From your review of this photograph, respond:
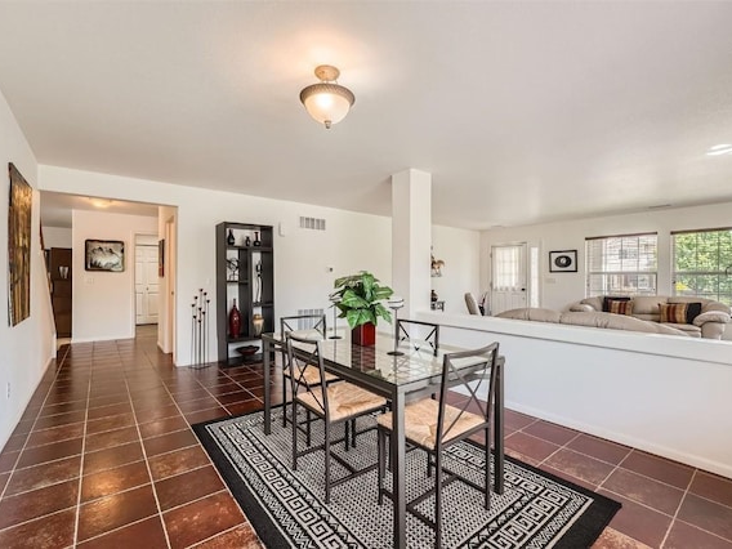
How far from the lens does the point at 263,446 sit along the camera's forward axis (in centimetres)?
256

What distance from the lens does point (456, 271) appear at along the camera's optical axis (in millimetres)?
8779

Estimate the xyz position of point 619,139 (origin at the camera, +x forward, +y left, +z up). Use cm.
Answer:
(304, -221, 118)

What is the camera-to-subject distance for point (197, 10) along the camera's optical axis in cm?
163

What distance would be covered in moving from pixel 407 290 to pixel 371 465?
2076 mm

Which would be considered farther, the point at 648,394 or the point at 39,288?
the point at 39,288

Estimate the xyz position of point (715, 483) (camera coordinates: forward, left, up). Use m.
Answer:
(2.03, -2.07, -1.24)

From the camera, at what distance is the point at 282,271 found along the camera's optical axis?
18.8 feet

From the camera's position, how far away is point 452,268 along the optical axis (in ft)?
28.5

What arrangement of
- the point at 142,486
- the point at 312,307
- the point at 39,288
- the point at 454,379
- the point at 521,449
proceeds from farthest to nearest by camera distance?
1. the point at 312,307
2. the point at 39,288
3. the point at 521,449
4. the point at 142,486
5. the point at 454,379

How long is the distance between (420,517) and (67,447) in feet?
8.37

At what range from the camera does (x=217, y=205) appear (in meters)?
5.12

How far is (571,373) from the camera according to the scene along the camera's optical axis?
281 centimetres

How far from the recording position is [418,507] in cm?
190

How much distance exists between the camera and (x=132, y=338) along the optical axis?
6957 millimetres

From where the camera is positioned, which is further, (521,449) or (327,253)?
(327,253)

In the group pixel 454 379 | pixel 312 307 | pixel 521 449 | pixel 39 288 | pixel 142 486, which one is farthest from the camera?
pixel 312 307

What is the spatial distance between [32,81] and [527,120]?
3333 millimetres

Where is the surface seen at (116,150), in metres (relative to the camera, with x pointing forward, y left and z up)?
(3.45, 2.35, 1.17)

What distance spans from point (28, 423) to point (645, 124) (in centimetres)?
547

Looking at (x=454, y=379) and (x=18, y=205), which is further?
(x=18, y=205)

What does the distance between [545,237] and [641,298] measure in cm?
230

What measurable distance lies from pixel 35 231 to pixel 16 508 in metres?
3.22
